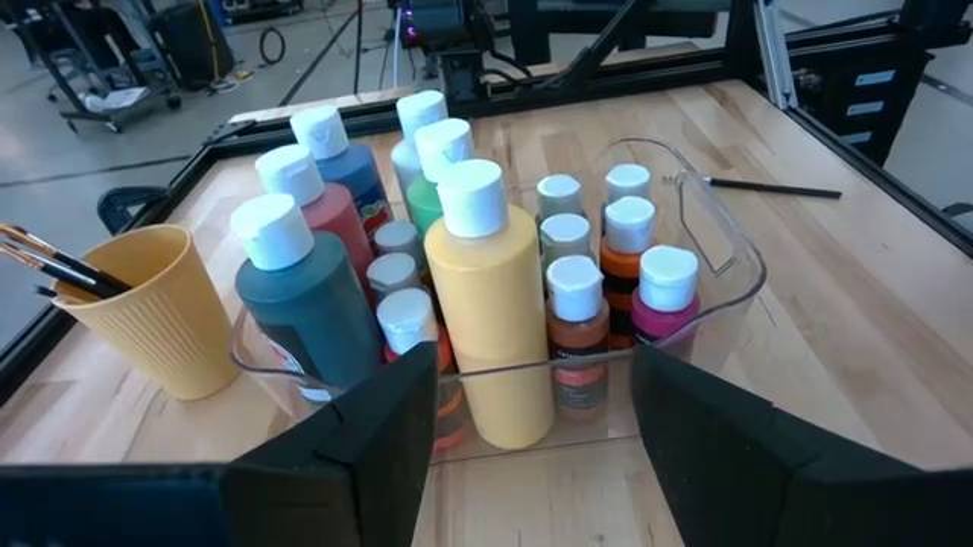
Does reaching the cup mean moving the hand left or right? Left
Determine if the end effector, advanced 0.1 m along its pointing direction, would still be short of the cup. Yes
